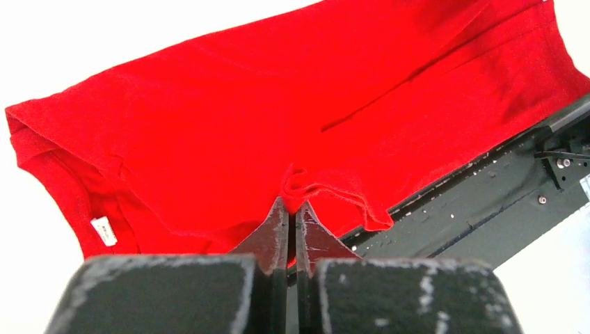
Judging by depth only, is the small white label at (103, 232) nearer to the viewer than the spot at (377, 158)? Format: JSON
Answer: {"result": true}
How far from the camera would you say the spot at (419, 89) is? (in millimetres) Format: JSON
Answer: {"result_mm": 352}
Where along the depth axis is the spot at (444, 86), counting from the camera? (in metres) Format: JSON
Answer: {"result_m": 0.359}
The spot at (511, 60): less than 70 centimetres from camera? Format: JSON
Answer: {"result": true}
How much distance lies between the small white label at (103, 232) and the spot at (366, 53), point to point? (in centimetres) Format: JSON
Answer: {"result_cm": 32.5}
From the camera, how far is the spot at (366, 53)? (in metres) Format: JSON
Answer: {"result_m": 0.339}
